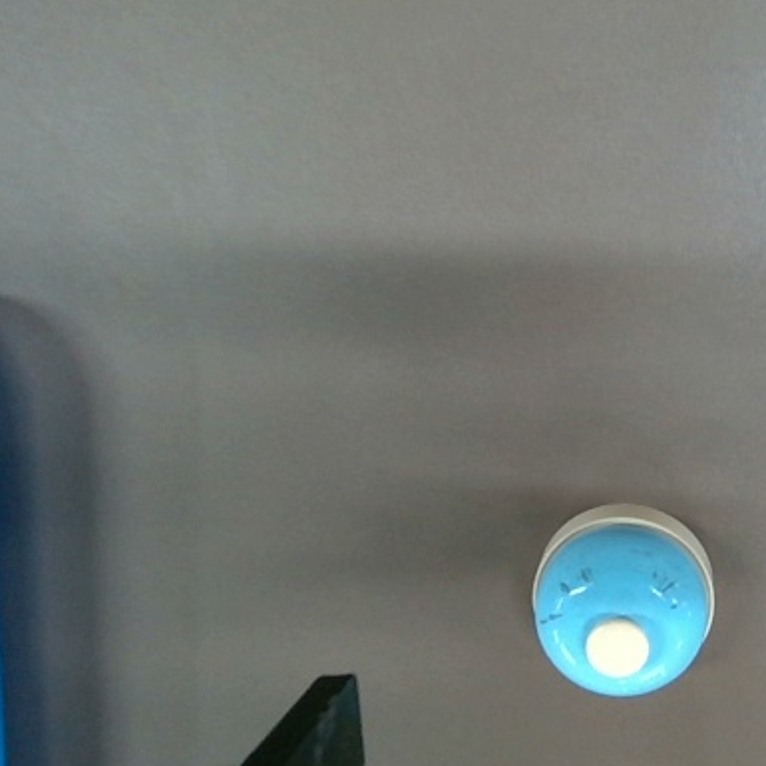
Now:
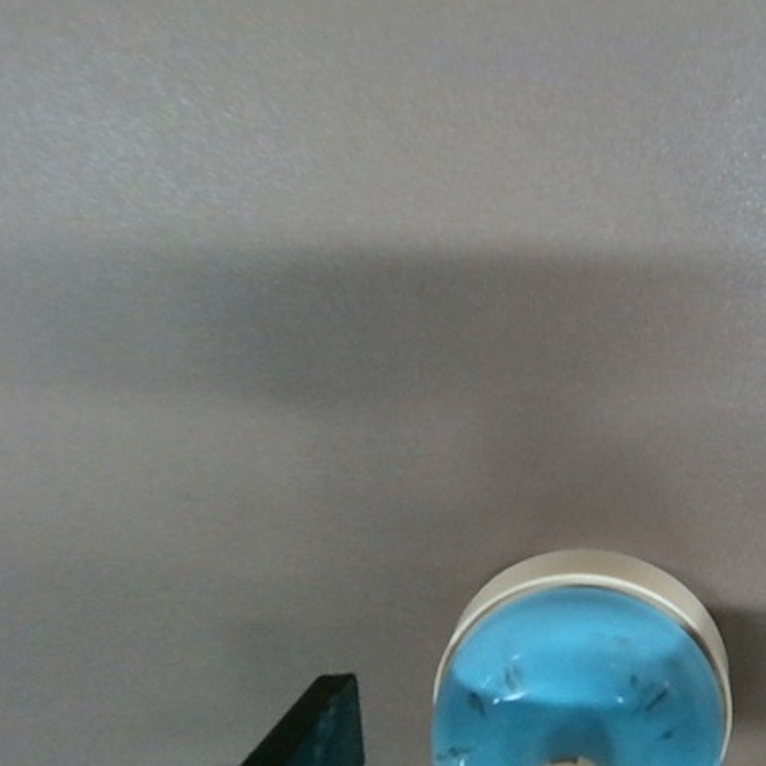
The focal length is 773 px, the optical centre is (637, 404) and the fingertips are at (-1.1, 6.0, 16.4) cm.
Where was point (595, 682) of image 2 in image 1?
[633, 577]
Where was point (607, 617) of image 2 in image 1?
[640, 541]
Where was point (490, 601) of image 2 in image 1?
[572, 531]
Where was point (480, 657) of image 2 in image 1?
[566, 562]
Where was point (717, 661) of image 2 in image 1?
[704, 569]
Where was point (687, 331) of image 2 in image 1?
[687, 370]
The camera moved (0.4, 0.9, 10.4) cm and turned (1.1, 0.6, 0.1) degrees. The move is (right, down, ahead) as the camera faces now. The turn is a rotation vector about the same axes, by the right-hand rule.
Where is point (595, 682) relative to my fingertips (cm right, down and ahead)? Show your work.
In image 1: (633, 577)
Lens distortion: small
Corrected for the turn = (633, 577) rotated by (-1.1, -0.6, -0.1) degrees = (625, 593)
Disparity in y = 593 - 682 = -89 px
Pixels from centre = 593 - 404 = 189 px
Depth = (focal length * move down - pixels from centre * move ahead) / disparity = (773 * 0.9 - 189 * 10.4) / (-89) = (695.7 - 1965.6) / (-89) = -1269.9 / (-89) = 14.3 cm
Right of the camera = (x - centre x) * depth / focal length = (595 - 637) * 14.3 / 773 = -0.8 cm
Down from the camera = (y - centre y) * depth / focal length = (682 - 404) * 14.3 / 773 = 5.1 cm
Offset = (right, down, depth) - fingertips = (-0.8, 5.1, 14.3) - (-1.1, 6.0, 16.4) = (0.3, -0.9, -2.1) cm
Between the fingers? maybe
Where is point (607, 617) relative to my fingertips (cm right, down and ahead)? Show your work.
In image 1: (640, 541)
Lens distortion: small
Corrected for the turn = (640, 541) rotated by (-1.1, -0.6, -0.1) degrees = (632, 556)
Disparity in y = 556 - 617 = -61 px
Pixels from centre = 556 - 404 = 152 px
Depth = (focal length * move down - pixels from centre * move ahead) / disparity = (773 * 0.9 - 152 * 10.4) / (-61) = (695.7 - 1580.8) / (-61) = -885.1 / (-61) = 14.5 cm
Right of the camera = (x - centre x) * depth / focal length = (607 - 637) * 14.5 / 773 = -0.6 cm
Down from the camera = (y - centre y) * depth / focal length = (617 - 404) * 14.5 / 773 = 4.0 cm
Offset = (right, down, depth) - fingertips = (-0.6, 4.0, 14.5) - (-1.1, 6.0, 16.4) = (0.5, -2.0, -1.9) cm
Between the fingers? no
